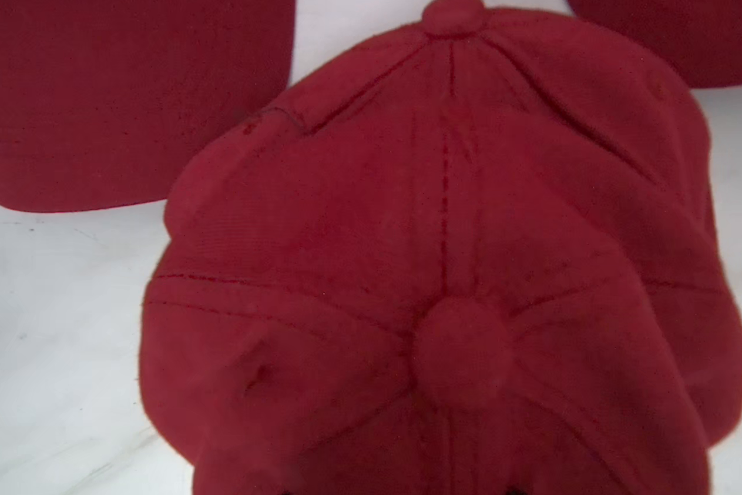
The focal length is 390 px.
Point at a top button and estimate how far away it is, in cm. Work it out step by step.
Location: (456, 13)
Endpoints: (422, 15), (486, 15)
Apparent size = 486 - 422 = 64 px
Actual size ~ 1.6 cm
Depth = focal length * actual size / apparent size = 390 * 1.6 / 64 = 9.8 cm
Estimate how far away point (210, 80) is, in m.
0.154
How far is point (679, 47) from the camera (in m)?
0.141
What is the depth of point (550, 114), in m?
0.096
